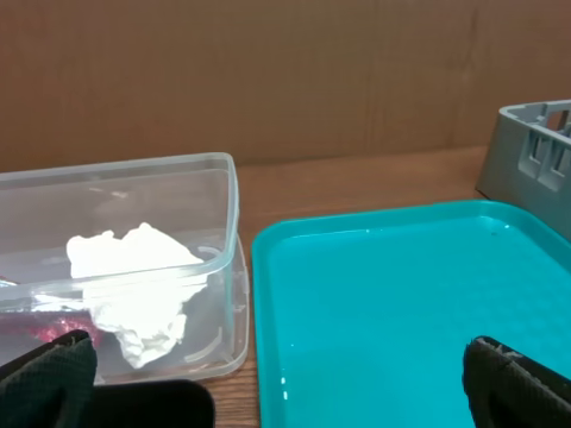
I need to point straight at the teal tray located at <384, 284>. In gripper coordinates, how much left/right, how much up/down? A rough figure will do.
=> Right by 9 centimeters, down by 14 centimeters.
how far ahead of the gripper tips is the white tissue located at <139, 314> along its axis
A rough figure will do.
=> 15 centimeters.
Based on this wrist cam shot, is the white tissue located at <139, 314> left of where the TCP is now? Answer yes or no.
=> Yes.
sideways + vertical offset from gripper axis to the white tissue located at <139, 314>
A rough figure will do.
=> Left by 10 centimeters, down by 11 centimeters.
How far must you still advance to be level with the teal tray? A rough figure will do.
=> 22 centimeters.
